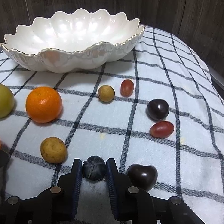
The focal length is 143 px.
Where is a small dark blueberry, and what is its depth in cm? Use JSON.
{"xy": [94, 171], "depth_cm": 11.0}
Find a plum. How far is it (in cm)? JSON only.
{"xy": [157, 109], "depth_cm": 15.6}
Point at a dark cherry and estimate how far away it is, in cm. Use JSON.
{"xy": [142, 174], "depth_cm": 11.0}
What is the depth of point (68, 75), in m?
0.23
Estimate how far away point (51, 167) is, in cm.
13.7
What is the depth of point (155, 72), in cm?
22.5
